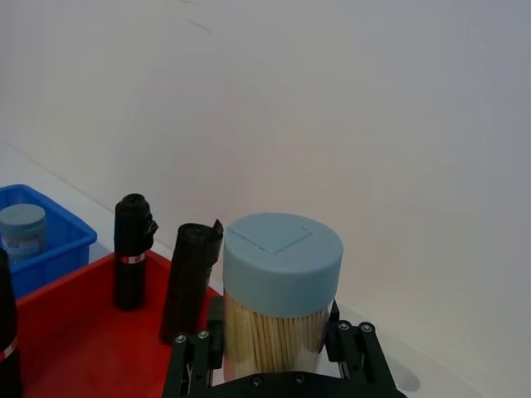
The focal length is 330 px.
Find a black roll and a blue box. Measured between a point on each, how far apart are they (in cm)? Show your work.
Black roll: at (196, 253), depth ≈ 34.0 cm
Blue box: at (69, 236), depth ≈ 46.4 cm
Offset in the image plane ≈ 20.8 cm
Depth offset = 46.4 − 34.0 = 12.4 cm
Straight-line distance = √(offset in the image plane² + depth offset²) = √(20.8² + 12.4²) = 24.2 cm
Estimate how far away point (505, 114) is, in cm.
28.7
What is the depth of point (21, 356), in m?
0.347
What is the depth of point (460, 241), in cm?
33.6
